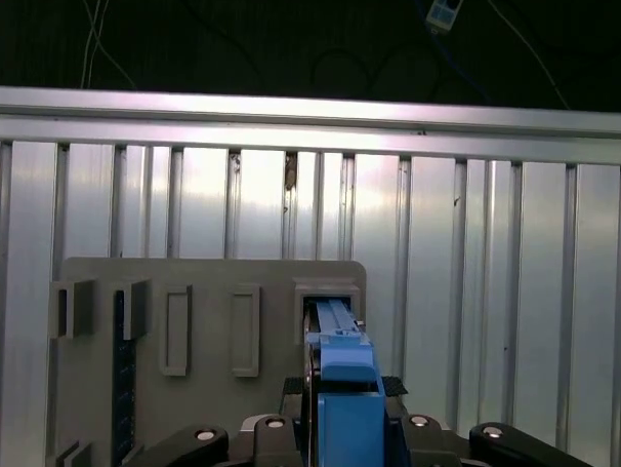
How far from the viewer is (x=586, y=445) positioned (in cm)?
28.4

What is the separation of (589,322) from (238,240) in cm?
25.7

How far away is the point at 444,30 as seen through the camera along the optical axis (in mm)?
1126

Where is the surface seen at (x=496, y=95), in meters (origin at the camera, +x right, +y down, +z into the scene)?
(0.520, -0.384, 1.129)

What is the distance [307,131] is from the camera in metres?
0.287

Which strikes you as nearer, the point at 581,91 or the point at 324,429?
the point at 324,429

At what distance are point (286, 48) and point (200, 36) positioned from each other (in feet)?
0.797

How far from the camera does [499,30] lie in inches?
44.39

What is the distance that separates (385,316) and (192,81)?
105.0 cm

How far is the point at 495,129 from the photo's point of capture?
0.287m

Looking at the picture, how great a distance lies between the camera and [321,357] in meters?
0.136

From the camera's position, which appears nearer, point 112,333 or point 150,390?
point 112,333

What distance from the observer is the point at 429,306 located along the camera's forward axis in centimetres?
28.5

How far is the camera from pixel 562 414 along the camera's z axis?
0.939 ft

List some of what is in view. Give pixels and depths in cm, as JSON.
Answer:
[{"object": "holder", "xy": [209, 326], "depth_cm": 27.2}, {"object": "ribbed worktop", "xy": [501, 296], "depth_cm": 28.5}, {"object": "bracket", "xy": [347, 407], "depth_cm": 12.5}]

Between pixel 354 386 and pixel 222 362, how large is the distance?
0.162 meters

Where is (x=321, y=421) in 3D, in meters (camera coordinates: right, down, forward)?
(0.003, 0.058, 0.125)

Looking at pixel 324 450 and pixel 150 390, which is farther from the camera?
pixel 150 390
